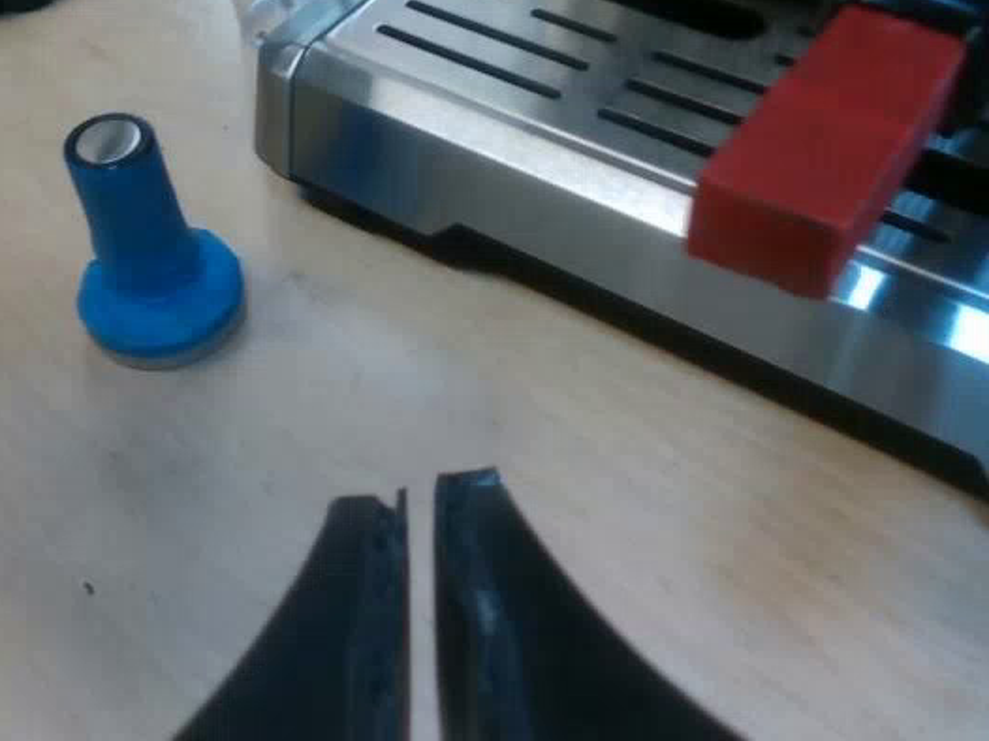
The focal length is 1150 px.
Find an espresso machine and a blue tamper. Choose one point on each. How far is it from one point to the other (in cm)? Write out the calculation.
Espresso machine: at (527, 78), depth ≈ 34.0 cm
Blue tamper: at (158, 290), depth ≈ 34.3 cm
Offset in the image plane ≈ 12.6 cm
Depth offset = 34.3 - 34.0 = 0.3 cm
Distance = √(offset in the image plane² + depth offset²) = √(12.6² + 0.3²) = 12.6 cm
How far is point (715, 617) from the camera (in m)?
0.284
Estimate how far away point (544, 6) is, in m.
0.363
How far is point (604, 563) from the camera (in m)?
0.296
